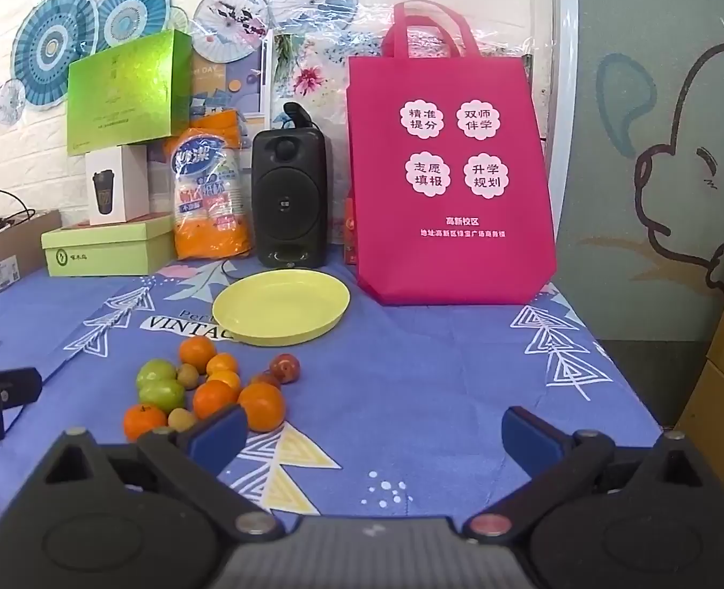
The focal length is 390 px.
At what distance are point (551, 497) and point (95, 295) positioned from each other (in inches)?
27.93

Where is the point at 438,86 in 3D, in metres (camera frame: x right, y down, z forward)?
(0.124, -0.342, 0.585)

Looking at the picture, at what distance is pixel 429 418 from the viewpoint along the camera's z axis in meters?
0.342

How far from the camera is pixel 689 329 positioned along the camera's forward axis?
2.688 feet

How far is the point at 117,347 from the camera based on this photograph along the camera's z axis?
17.28 inches

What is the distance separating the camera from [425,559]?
47mm

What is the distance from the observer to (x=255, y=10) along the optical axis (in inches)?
23.61

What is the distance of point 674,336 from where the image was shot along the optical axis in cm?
82.9

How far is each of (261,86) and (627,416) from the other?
77.2cm

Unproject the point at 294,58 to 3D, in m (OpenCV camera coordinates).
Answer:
(-0.128, -0.440, 0.643)

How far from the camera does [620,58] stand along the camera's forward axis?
582 mm

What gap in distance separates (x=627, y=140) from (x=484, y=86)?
360 millimetres

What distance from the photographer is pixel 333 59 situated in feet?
2.117

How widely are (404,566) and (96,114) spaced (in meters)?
0.867

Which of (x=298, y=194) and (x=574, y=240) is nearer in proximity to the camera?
(x=298, y=194)

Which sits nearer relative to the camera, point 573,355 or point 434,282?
point 573,355

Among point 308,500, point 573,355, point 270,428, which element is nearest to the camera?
point 308,500

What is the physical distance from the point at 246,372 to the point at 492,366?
269 mm

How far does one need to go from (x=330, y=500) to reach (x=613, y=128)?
2.715 ft

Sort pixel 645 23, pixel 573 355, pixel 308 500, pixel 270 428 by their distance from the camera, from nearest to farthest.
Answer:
pixel 308 500
pixel 270 428
pixel 573 355
pixel 645 23

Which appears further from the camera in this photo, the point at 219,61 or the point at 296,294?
the point at 219,61

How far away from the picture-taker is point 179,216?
26.60 inches

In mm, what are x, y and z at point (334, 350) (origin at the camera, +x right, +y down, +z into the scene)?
(-31, 65, 458)
